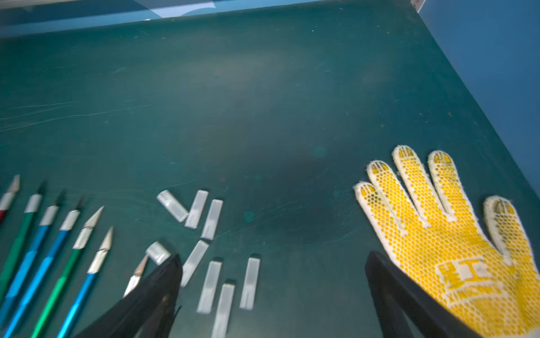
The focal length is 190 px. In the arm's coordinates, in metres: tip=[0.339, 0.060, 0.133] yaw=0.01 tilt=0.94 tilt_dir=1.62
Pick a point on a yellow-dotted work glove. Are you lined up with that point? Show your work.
Yellow-dotted work glove: pixel (481, 278)
Spot straight below the gripper: (276, 266)
Offset right in the image ≈ 0.202 m
Offset up in the image ≈ -0.008 m
Image right, in the arm's axes = (cos(yaw), sin(yaw)) = (cos(0.01), sin(0.01)) = (1.000, 0.010)
Image up, in the arm's axes = (-sin(yaw), cos(yaw)) = (-0.010, 1.000)
Move = offset right × image right + offset up × image up = 0.202 × (1.000, 0.010) + (-0.008) × (-0.010, 1.000) = (0.202, -0.006) m
Target = tip + move = (0.339, 0.060) + (0.202, -0.006) = (0.541, 0.054) m
Length of the move = √(0.202² + (-0.006)²) = 0.202 m
Lined up (within 0.02 m)? 0.202 ≥ 0.02, so no
